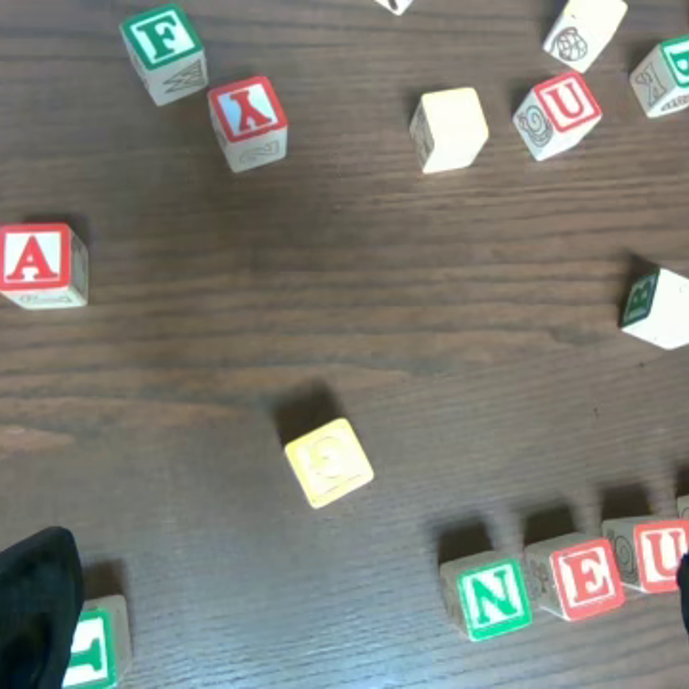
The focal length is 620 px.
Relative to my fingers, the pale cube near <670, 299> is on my right.
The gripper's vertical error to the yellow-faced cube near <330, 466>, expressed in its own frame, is 0.09 m down.
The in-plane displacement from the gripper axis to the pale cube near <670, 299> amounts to 0.15 m right and 0.05 m down.
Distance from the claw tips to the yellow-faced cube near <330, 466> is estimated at 0.18 m.
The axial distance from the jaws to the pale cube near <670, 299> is 0.22 m.
